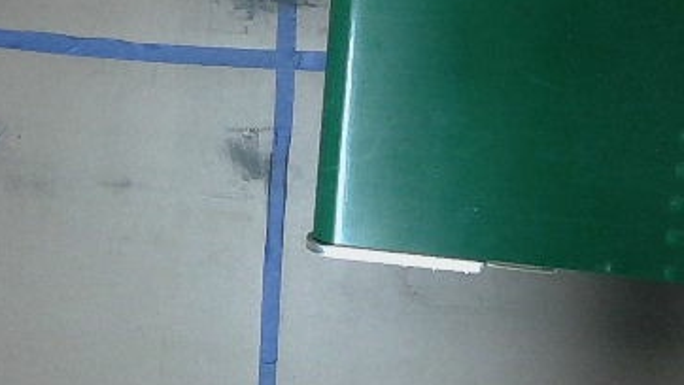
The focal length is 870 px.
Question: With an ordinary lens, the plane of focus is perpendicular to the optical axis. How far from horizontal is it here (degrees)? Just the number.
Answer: 16

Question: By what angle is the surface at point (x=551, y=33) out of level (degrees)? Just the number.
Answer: 1

